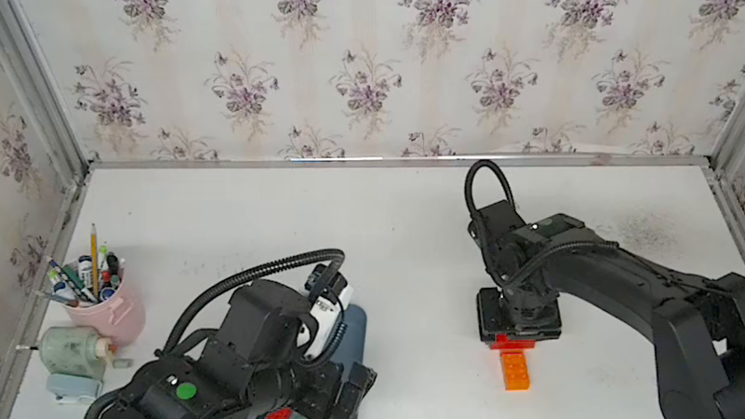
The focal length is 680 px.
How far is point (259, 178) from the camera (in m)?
1.23
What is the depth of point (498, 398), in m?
0.94
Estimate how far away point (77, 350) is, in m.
0.90
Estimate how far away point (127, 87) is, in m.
1.16
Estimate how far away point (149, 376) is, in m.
0.54
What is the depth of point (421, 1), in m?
1.06
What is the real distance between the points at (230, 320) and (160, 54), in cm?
69.1
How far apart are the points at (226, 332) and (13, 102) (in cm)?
75.1
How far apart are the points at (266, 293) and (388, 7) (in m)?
0.64
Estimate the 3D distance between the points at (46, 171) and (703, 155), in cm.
119.9
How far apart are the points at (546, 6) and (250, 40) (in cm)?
47.6
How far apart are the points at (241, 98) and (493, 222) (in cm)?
56.3
